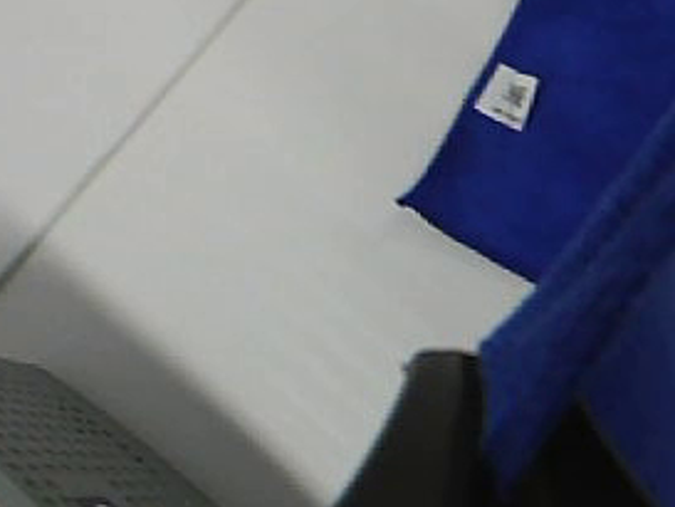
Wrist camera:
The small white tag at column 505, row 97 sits 554 millimetres from the camera.
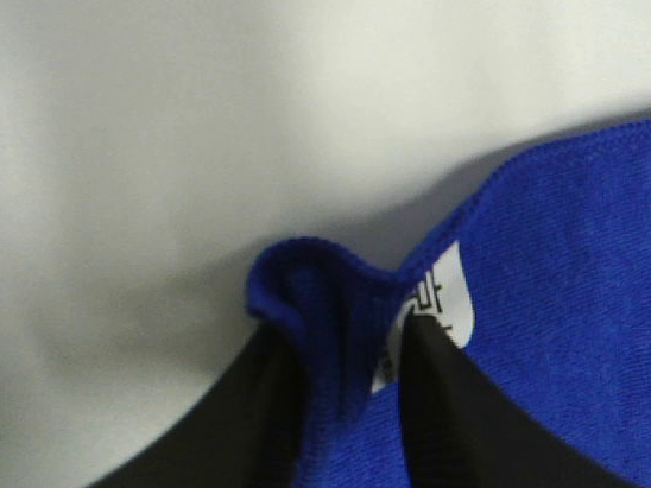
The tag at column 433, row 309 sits 121 millimetres from the camera.
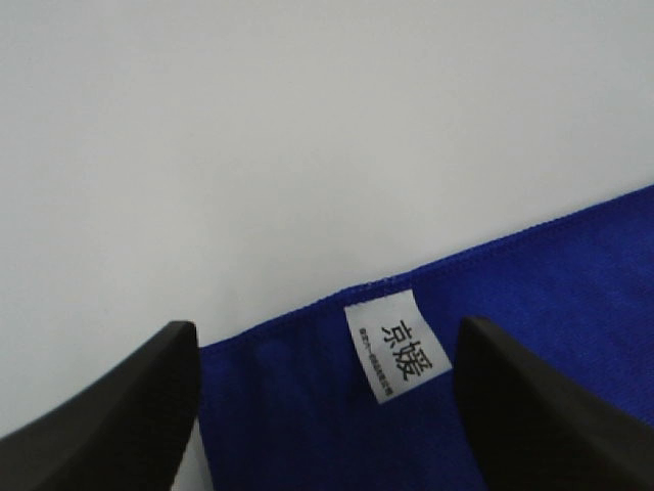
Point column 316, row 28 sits 281 millimetres from the camera.
